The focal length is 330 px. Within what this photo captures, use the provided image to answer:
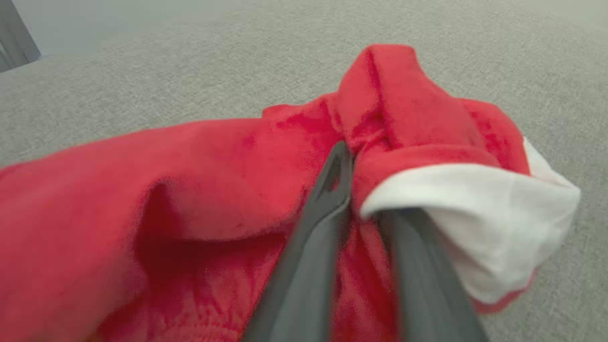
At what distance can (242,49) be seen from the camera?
0.825 feet

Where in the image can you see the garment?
[193,191]

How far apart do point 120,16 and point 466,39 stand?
1.705 feet

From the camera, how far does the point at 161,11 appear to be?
0.559 metres

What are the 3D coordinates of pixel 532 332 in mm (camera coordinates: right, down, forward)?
(88, 64, 121)

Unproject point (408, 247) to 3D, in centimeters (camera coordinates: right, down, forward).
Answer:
(2.2, 1.6, 6.9)

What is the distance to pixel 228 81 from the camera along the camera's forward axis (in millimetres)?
221

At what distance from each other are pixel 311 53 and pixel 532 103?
0.561ft

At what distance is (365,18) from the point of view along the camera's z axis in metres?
0.300

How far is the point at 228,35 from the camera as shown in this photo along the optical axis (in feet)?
0.897

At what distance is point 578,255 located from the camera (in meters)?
0.140

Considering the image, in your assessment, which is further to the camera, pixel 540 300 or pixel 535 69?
pixel 535 69

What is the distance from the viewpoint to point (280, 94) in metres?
0.211

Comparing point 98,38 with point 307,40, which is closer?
point 307,40

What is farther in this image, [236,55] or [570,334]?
[236,55]

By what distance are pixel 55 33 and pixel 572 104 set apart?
636 mm

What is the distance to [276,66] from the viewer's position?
23.4 cm

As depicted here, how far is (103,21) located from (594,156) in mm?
633
